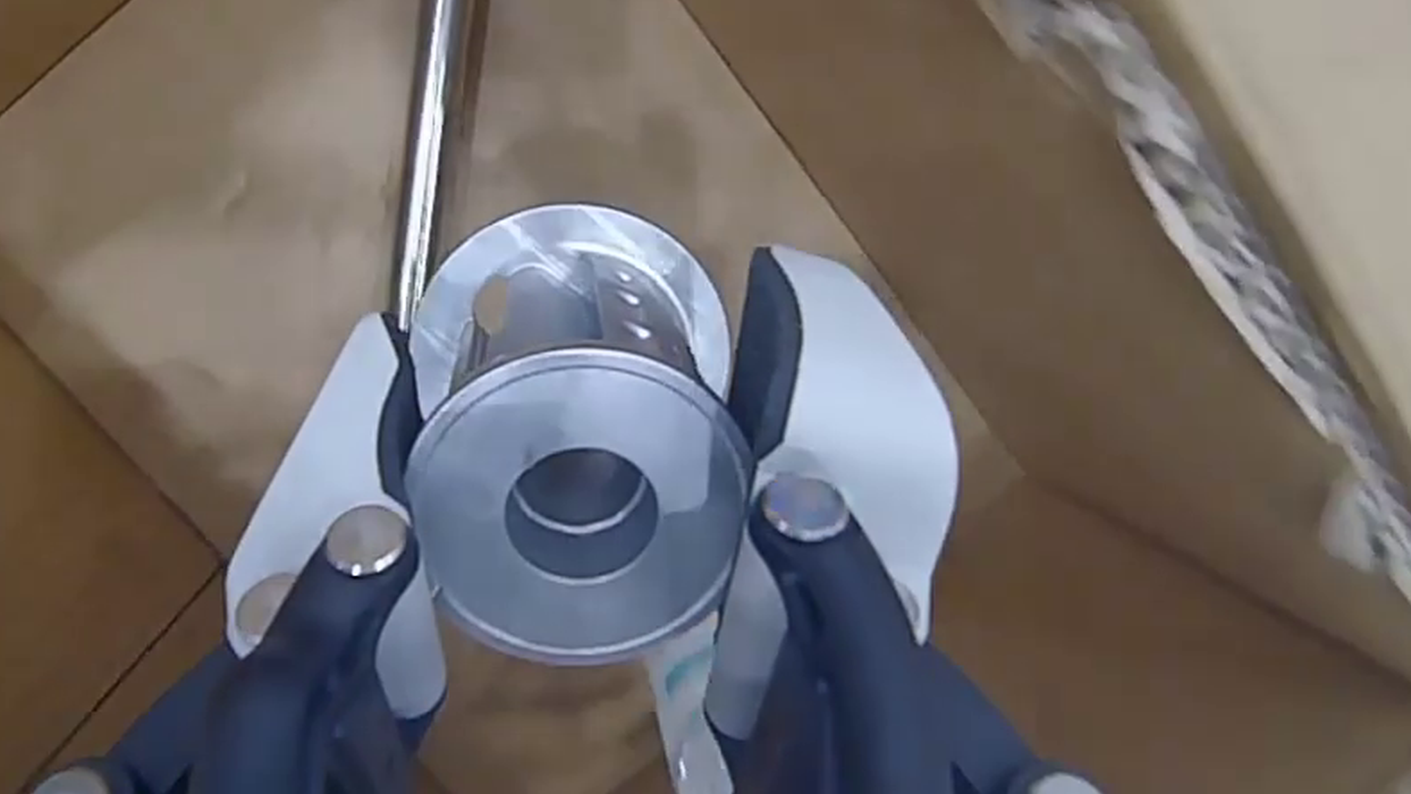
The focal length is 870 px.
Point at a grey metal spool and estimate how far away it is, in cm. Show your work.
Pixel: (574, 481)
Edge pixels: (578, 206), (578, 662)
Span in pixels = 662 - 206 = 456 px
True span: about 6.1 cm
Depth = focal length * true span / span in pixels = 870 * 6.1 / 456 = 11.6 cm
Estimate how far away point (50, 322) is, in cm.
25.5
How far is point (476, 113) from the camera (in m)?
0.259
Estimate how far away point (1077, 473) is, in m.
0.233
